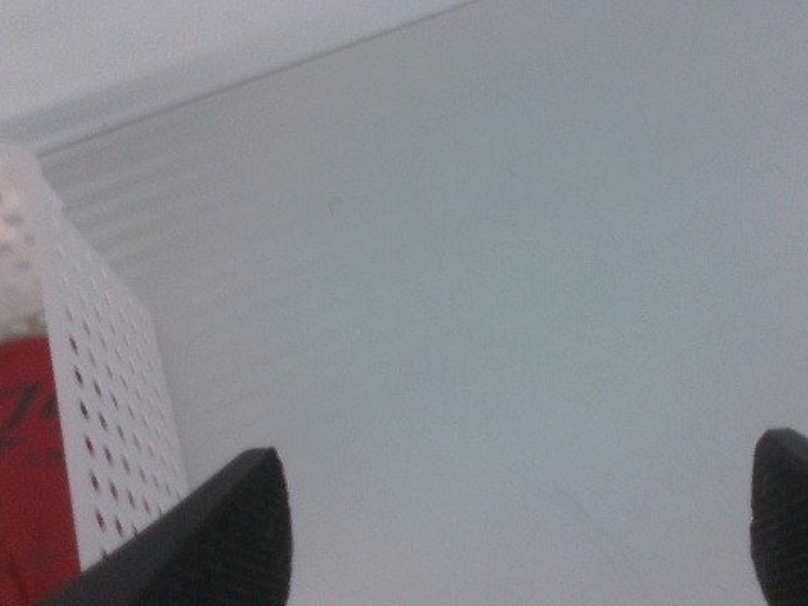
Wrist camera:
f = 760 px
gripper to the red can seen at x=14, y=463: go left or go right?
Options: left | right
left
